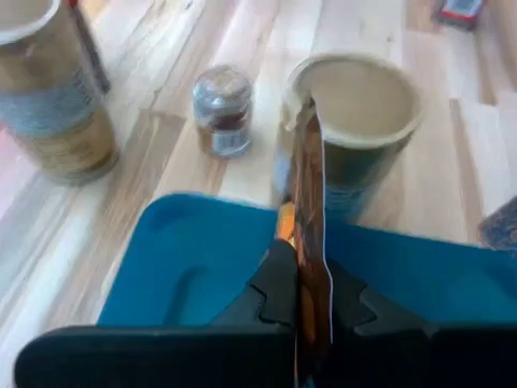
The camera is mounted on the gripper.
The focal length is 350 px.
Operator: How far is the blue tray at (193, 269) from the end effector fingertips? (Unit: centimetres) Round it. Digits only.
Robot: 11
